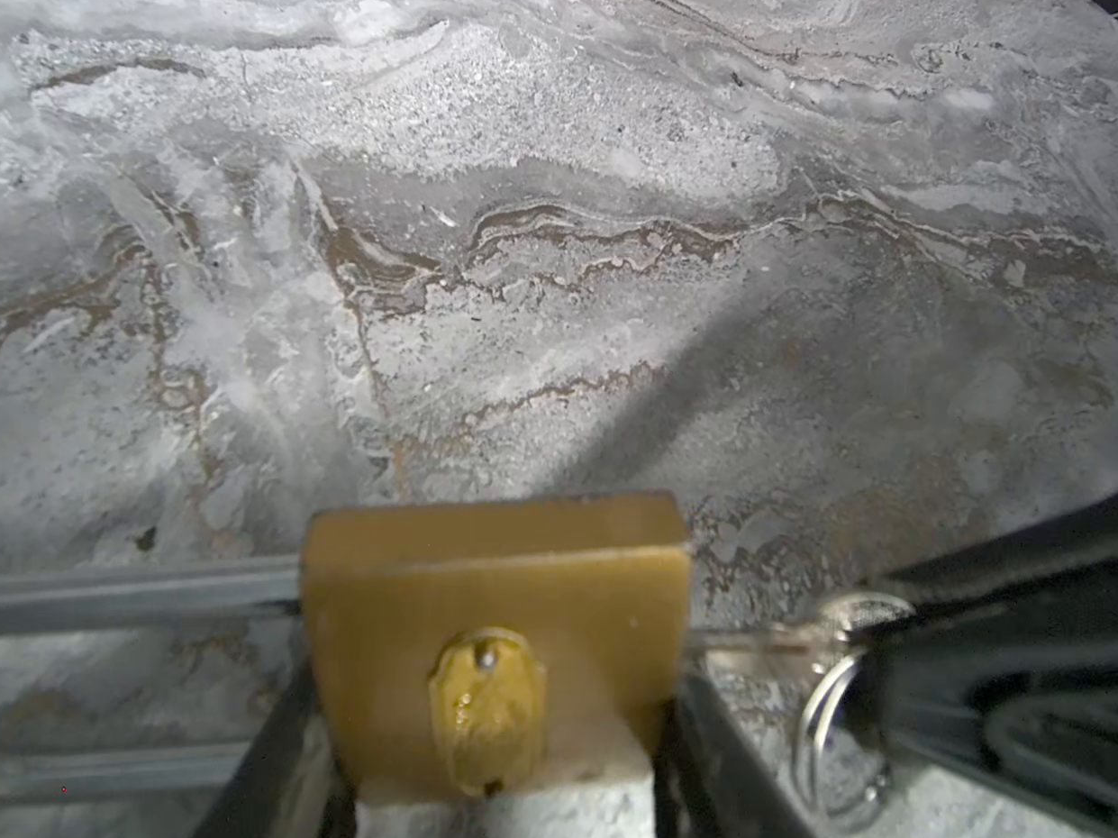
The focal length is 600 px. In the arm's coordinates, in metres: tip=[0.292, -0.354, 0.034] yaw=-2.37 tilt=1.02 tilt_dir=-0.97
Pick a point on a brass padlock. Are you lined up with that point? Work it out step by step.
Brass padlock: pixel (497, 619)
Where the gripper would land if it went straight down: (508, 678)
Error right in the image ≈ -0.010 m
Error up in the image ≈ 0.004 m
Image right, in the arm's axes = (cos(yaw), sin(yaw)) = (cos(-2.37), sin(-2.37)) = (-0.717, -0.697)
Image up, in the arm's axes = (-sin(yaw), cos(yaw)) = (0.697, -0.717)
Move = error right × image right + error up × image up = -0.010 × (-0.717, -0.697) + 0.004 × (0.697, -0.717) = (0.010, 0.004) m
Target = tip + move = (0.292, -0.354) + (0.010, 0.004) = (0.302, -0.350) m
Distance to move = √(0.010² + 0.004²) = 0.011 m
Lined up (within 0.02 m)? 0.011 < 0.02, so yes
